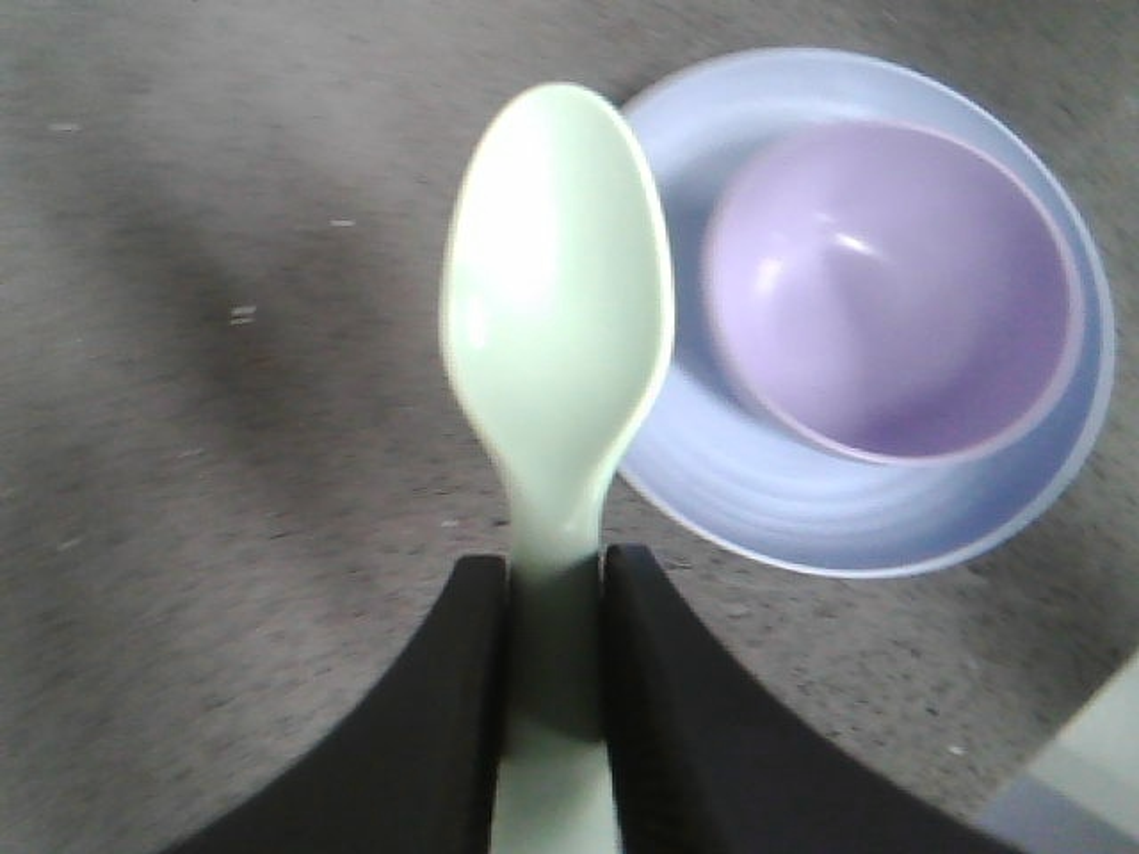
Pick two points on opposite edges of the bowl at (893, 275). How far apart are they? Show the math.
Real size ≈ 12.9 cm
Opposite edges: (893, 123), (893, 461)
Size in pixels = 461 − 123 = 338 px
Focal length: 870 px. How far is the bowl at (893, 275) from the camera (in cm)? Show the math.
Depth = focal length × real size / size in pixels = 870 × 12.9 / 338 = 33.2 cm
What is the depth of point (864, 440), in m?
0.323
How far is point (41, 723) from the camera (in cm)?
30.4
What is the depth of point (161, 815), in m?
0.297
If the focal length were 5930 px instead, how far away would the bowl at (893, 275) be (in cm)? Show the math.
Depth = focal length × real size / size in pixels = 5930 × 12.9 / 338 = 226.3 cm
